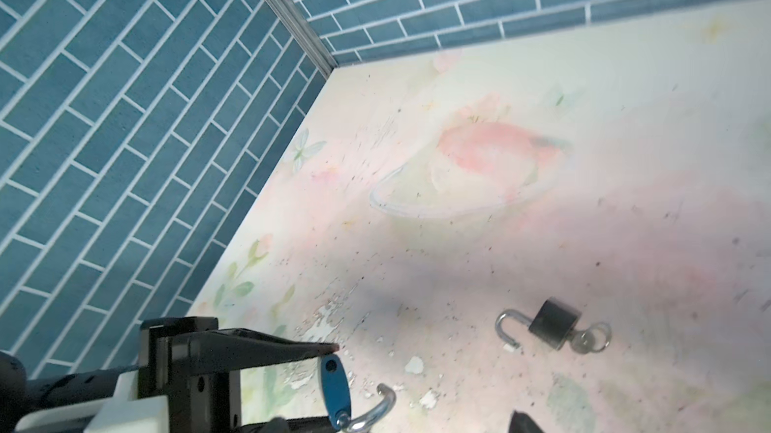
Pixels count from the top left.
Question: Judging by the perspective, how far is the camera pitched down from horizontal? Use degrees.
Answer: 44

